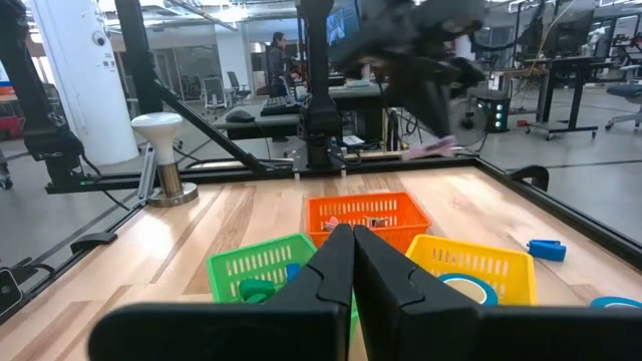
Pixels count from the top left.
Tell me the distance between the camera and point x=3, y=127. I need it in m. Reply in plain English.
Estimated at 3.58m.
Hey, which is nearer the camera, point x=334, y=199 or point x=149, y=212? Reply in plain English.
Point x=334, y=199 is nearer the lens.
What's the depth to point x=532, y=84 in m? Reply in plain English.
3.78m from the camera.
In three-dimensional space, how far apart are point x=149, y=212 and point x=564, y=40 in m? Reply in plain English.
About 4.10m apart.
